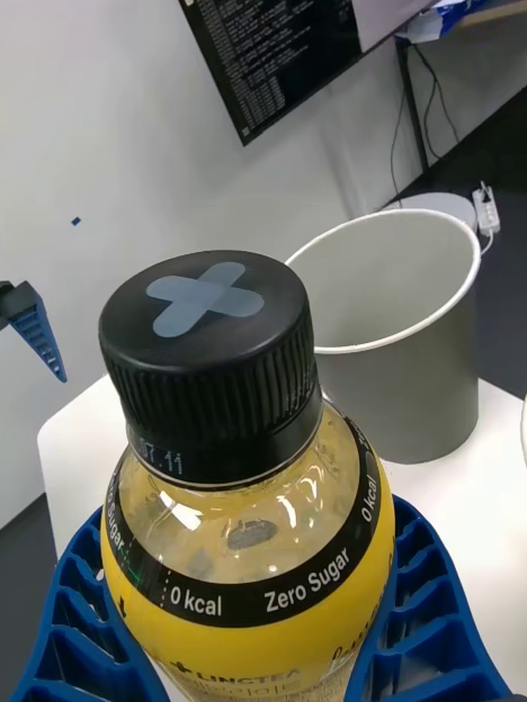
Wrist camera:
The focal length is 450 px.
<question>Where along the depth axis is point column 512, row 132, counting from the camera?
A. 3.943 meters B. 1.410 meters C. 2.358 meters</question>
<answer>C</answer>
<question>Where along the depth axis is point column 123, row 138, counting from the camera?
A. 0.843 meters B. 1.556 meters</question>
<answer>B</answer>
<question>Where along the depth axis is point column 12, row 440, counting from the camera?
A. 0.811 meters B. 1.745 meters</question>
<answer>B</answer>
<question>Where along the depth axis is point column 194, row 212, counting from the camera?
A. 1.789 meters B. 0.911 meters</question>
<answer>A</answer>
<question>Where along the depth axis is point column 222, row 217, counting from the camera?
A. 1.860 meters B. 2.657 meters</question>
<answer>A</answer>
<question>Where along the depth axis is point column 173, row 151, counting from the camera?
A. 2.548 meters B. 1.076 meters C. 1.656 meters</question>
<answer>C</answer>
